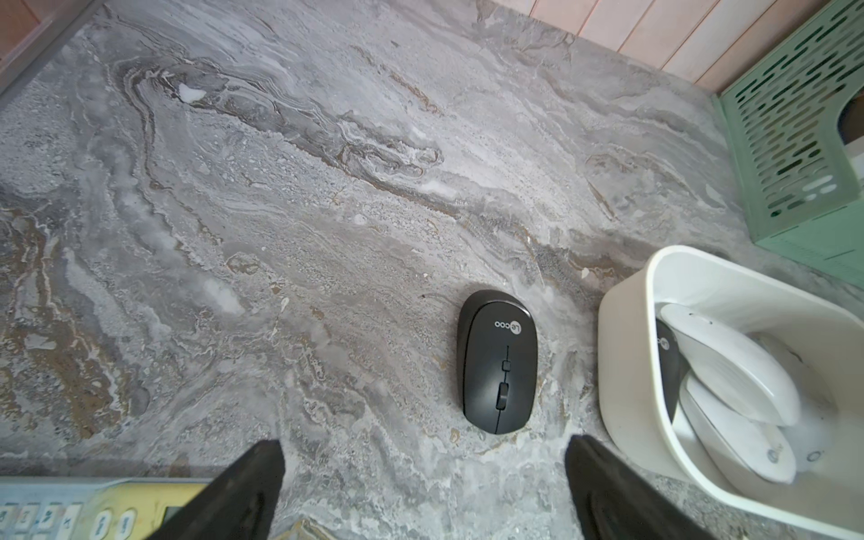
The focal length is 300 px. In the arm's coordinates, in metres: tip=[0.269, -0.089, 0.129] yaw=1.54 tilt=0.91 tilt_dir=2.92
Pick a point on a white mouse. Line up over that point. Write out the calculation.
White mouse: at (742, 374)
Where the gripper would land: (382, 432)
Error right in the image ≈ 0.254 m
Error up in the image ≈ 0.035 m
Image right, in the arm's axes = (cos(yaw), sin(yaw)) = (cos(1.54), sin(1.54)) = (0.031, 1.000)
Image up, in the arm's axes = (-sin(yaw), cos(yaw)) = (-1.000, 0.031)
Move = error right * image right + error up * image up = 0.254 * (0.031, 1.000) + 0.035 * (-1.000, 0.031) = (-0.027, 0.255) m
New position = tip + move = (0.269, -0.089) + (-0.027, 0.255) = (0.242, 0.166) m
Distance to move = sqrt((-0.027)^2 + 0.255^2) = 0.256 m
Lined up to begin with (within 0.02 m)? 0.256 >= 0.02, so no
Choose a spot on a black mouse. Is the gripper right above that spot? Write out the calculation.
Black mouse: at (496, 334)
Where the gripper would land: (382, 432)
Error right in the image ≈ 0.073 m
Error up in the image ≈ 0.057 m
Image right, in the arm's axes = (cos(yaw), sin(yaw)) = (cos(1.54), sin(1.54)) = (0.031, 1.000)
Image up, in the arm's axes = (-sin(yaw), cos(yaw)) = (-1.000, 0.031)
Move = error right * image right + error up * image up = 0.073 * (0.031, 1.000) + 0.057 * (-1.000, 0.031) = (-0.055, 0.075) m
New position = tip + move = (0.269, -0.089) + (-0.055, 0.075) = (0.214, -0.014) m
Distance to move = sqrt((-0.055)^2 + 0.075^2) = 0.093 m
Lined up (within 0.02 m)? 0.093 >= 0.02, so no
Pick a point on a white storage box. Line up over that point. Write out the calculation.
White storage box: at (685, 276)
Where the gripper would land: (382, 432)
Error right in the image ≈ 0.241 m
Error up in the image ≈ 0.108 m
Image right, in the arm's axes = (cos(yaw), sin(yaw)) = (cos(1.54), sin(1.54)) = (0.031, 1.000)
Image up, in the arm's axes = (-sin(yaw), cos(yaw)) = (-1.000, 0.031)
Move = error right * image right + error up * image up = 0.241 * (0.031, 1.000) + 0.108 * (-1.000, 0.031) = (-0.101, 0.244) m
New position = tip + move = (0.269, -0.089) + (-0.101, 0.244) = (0.168, 0.155) m
Distance to move = sqrt((-0.101)^2 + 0.244^2) = 0.264 m
Lined up to begin with (within 0.02 m)? 0.264 >= 0.02, so no
